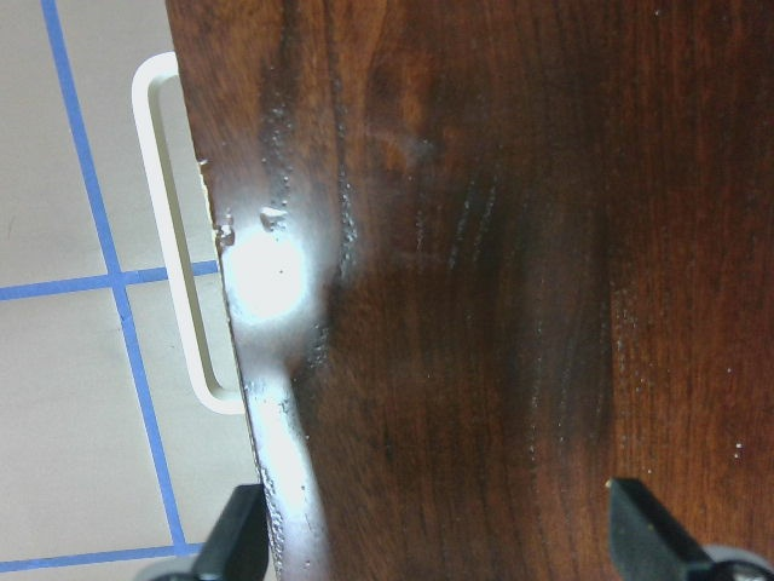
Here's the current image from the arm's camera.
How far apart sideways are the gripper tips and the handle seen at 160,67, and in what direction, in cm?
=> 11.2 left
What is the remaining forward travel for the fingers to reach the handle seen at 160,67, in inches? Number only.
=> 3.8
